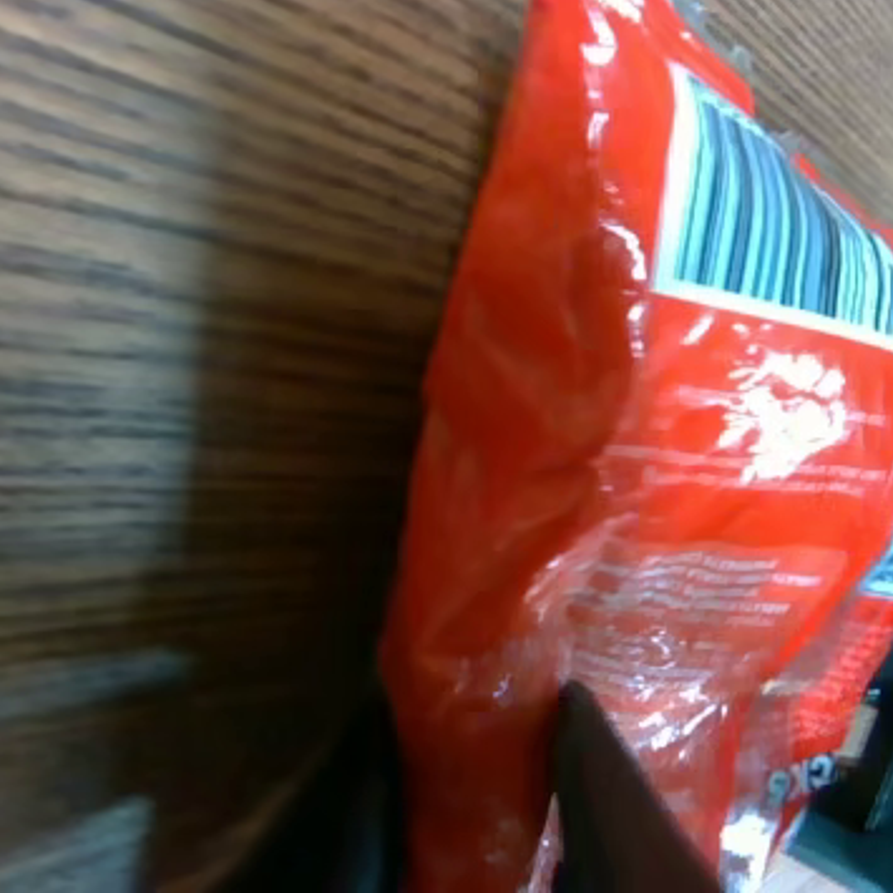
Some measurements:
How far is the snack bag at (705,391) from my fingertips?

approx. 4.8 centimeters

